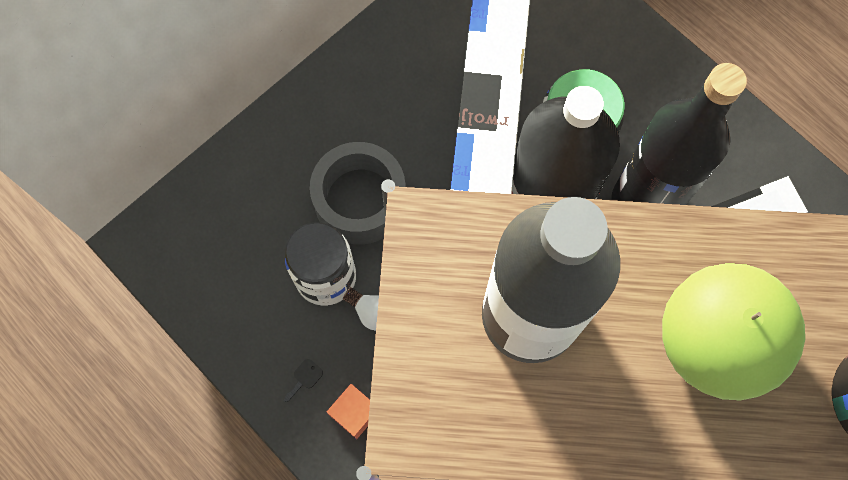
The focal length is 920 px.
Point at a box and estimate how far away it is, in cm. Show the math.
Position in the image: (491, 97)
Edge pixels: (462, 92), (519, 98)
Apparent size = sqrt((519 - 462)**2 + (98 - 92)**2) = 57 px
True size ~ 5.4 cm
Distance = focal length * true size / apparent size = 920 * 5.4 / 57 = 87.2 cm
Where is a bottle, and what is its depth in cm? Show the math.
Position in the image: (682, 143)
Edge pixels: (652, 120), (722, 160)
Apparent size = sqrt((722 - 652)**2 + (160 - 120)**2) = 81 px
True size ~ 7.3 cm
Distance = focal length * true size / apparent size = 920 * 7.3 / 81 = 82.9 cm
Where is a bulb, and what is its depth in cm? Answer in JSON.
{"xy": [364, 306], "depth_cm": 97.9}
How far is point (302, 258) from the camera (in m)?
0.924
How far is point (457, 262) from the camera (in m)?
0.626
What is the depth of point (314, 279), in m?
0.918
